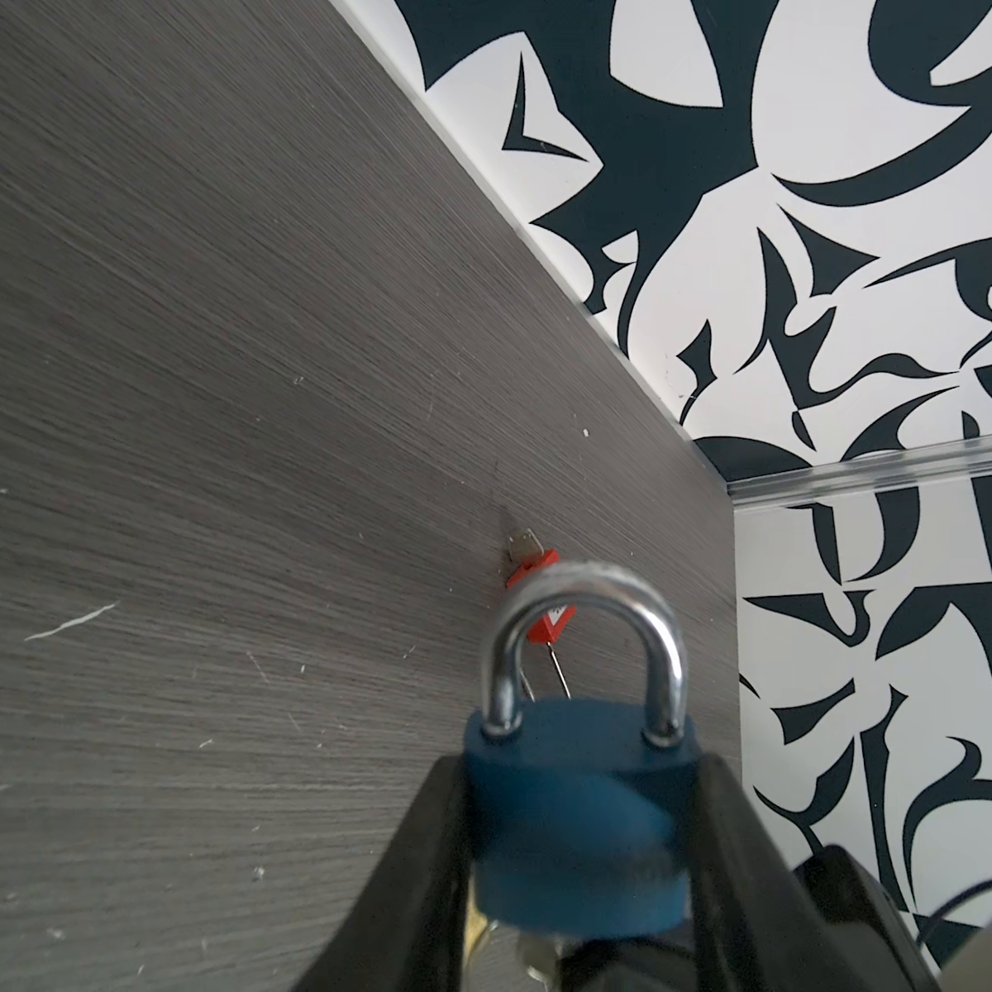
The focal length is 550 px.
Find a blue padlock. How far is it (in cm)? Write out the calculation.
Position in the image: (584, 770)
Opposite edges: (582, 563), (582, 939)
Size in the image = 939 − 563 = 376 px
Real size ≈ 5.5 cm
Distance from the camera = focal length × real size / size in the image = 550 × 5.5 / 376 = 8.0 cm
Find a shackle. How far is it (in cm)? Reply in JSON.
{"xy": [573, 584], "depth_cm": 8.0}
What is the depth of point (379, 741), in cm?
27.1
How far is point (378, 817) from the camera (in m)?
0.263
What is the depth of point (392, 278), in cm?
32.9
